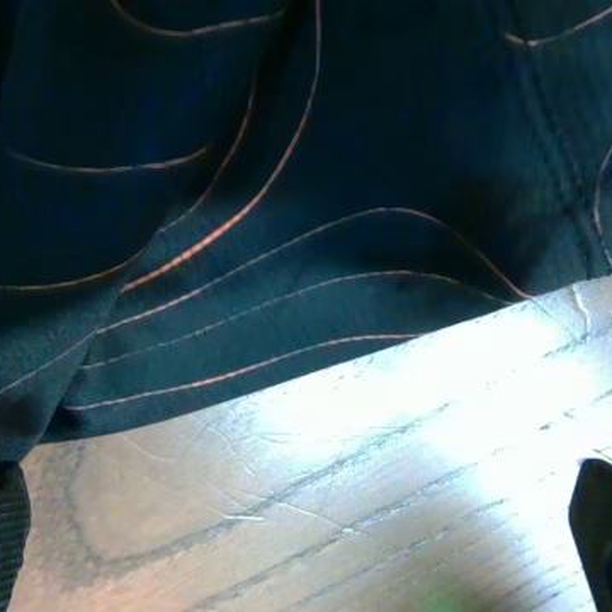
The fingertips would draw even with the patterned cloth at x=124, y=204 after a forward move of 0.8 cm.
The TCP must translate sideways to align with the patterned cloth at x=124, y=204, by 2.5 cm to the left.
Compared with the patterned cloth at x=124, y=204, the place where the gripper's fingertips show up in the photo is lower.
